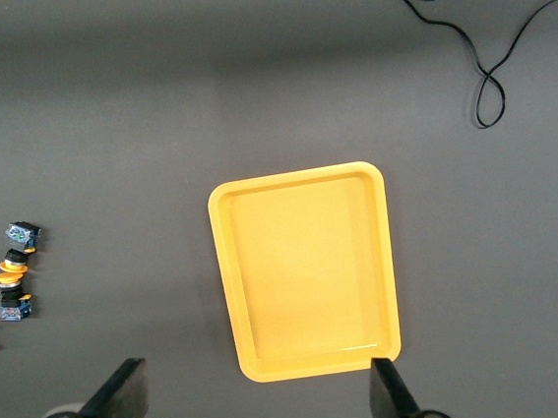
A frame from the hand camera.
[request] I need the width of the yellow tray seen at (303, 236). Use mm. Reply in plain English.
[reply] Width-wise, the yellow tray seen at (303, 236) comes in at 264 mm.
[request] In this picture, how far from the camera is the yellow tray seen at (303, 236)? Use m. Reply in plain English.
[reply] Along the camera's viewing axis, the yellow tray seen at (303, 236) is 0.612 m out.
